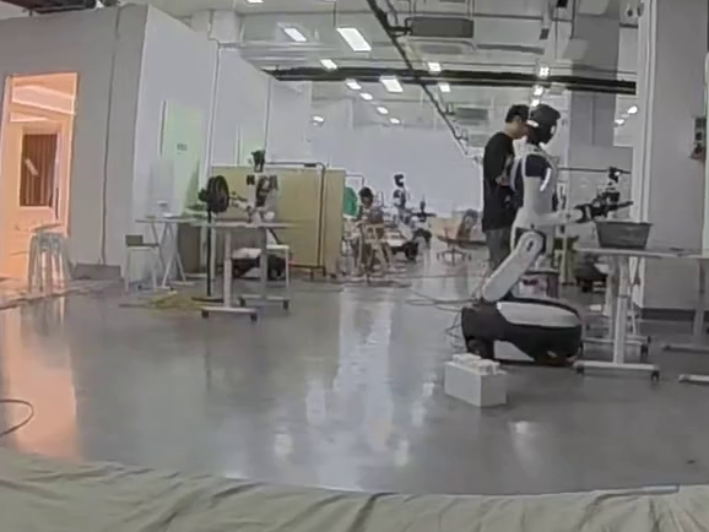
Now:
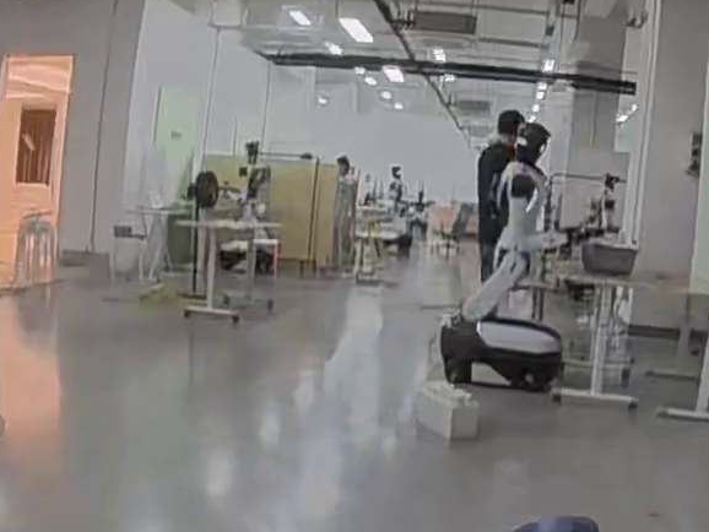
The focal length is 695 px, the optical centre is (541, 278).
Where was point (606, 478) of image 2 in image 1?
[637, 436]
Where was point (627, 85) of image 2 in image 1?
[623, 84]
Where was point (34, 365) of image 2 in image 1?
[52, 367]
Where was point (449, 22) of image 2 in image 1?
[446, 27]
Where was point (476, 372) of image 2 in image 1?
[498, 349]
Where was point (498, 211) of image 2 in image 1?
[513, 193]
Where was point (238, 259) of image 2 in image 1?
[250, 265]
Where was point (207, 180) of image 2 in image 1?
[219, 184]
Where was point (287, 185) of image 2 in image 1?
[294, 192]
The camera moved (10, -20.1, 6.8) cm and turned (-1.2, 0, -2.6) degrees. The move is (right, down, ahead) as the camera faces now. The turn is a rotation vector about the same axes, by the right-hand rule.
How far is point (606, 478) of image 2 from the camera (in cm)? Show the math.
Match in image 1: (637, 436)
Lens distortion: small
Without the rotation = (637, 436) rotated by (1.2, 0, 2.6) degrees = (630, 425)
Shift in y = 425 − 478 = -53 px
Pixels from centre = 425 − 278 = 147 px
Depth = (focal length × move down − pixels from centre × move ahead) ÷ shift = (695 × (-20.1) − 147 × 6.8) ÷ (-53) = (-13969.5 − 999.6) ÷ (-53) = -14969.1 ÷ (-53) = 282.4 cm
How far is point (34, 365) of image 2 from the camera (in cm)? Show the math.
Match in image 1: (52, 367)
Lens distortion: too large to triangulate
Depth ≈ 327.1 cm
